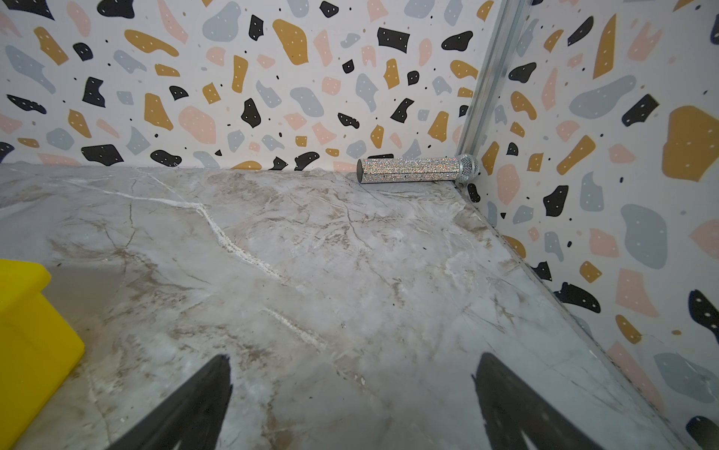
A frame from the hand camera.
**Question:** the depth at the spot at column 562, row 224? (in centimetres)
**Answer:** 33.0 cm.

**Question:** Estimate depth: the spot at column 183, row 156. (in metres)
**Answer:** 0.456 m.

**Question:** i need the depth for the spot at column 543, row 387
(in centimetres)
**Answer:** 19.7 cm.

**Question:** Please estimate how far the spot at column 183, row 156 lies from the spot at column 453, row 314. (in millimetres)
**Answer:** 497 mm.

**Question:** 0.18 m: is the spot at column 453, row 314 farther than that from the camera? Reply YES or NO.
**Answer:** YES.

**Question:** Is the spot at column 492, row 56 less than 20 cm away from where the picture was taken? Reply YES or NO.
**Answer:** NO.

